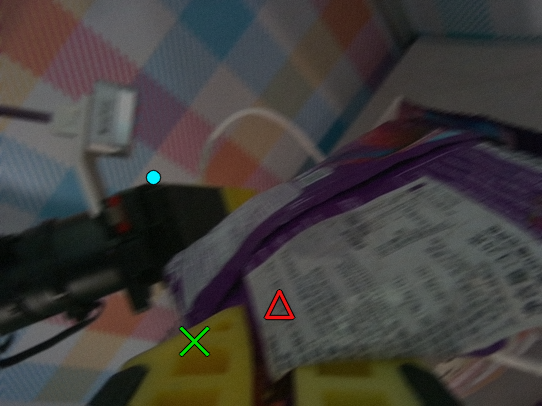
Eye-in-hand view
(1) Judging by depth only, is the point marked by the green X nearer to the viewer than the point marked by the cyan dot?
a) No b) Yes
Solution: b
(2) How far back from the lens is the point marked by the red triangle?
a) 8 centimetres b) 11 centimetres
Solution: a
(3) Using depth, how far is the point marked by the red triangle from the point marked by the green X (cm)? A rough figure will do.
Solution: 2 centimetres
